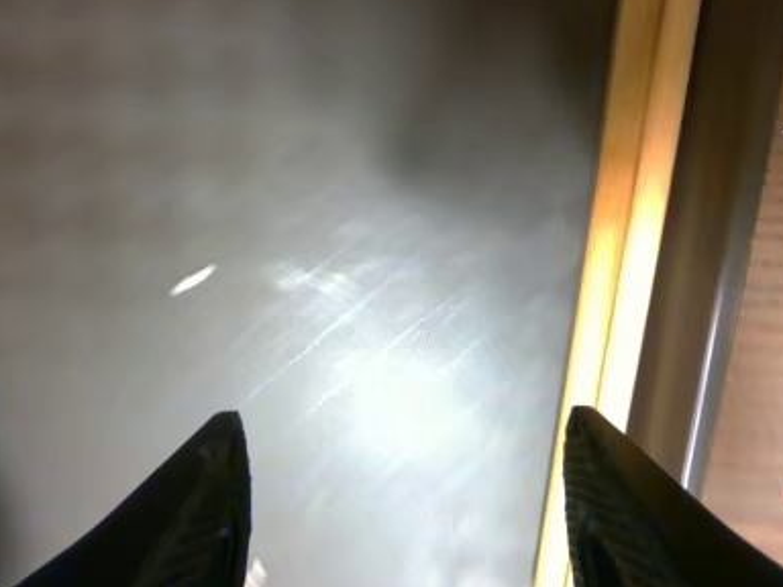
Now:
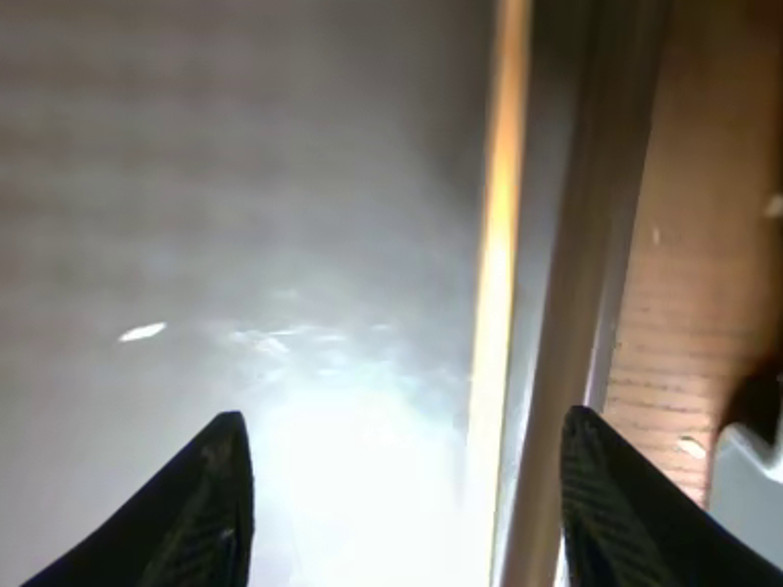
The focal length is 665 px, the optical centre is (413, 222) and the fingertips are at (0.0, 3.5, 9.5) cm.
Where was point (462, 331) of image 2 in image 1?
[565, 255]
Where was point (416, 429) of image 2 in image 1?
[507, 370]
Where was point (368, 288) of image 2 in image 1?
[455, 216]
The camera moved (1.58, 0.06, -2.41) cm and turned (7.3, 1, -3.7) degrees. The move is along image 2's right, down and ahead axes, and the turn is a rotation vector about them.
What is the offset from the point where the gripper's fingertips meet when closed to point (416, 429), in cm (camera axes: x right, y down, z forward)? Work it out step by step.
In image 1: (507, 370)
Lens distortion: small
Corrected for the turn = (507, 370) rotated by (-7.3, -1, 3.7) degrees = (486, 467)
Shift in x = 486 − 416 = 70 px
Pixels from centre = 486 − 413 = 73 px
Depth = (focal length × move right − pixels from centre × move ahead) / shift = (665 × 1.58 − 73 × (-2.41)) / 70 = (1050.7 − (-175.93)) / 70 = 1226.63 / 70 = 17.5 cm
Right of the camera = (x − centre x) × depth / focal length = (416 − 413) × 17.5 / 665 = 0.1 cm
Down from the camera = (y − centre y) × depth / focal length = (429 − 222) × 17.5 / 665 = 5.4 cm
Offset = (right, down, depth) − fingertips = (0.1, 5.4, 17.5) − (0.0, 3.5, 9.5) = (0.1, 1.9, 8.0) cm
Is that point where the fingertips would close? no
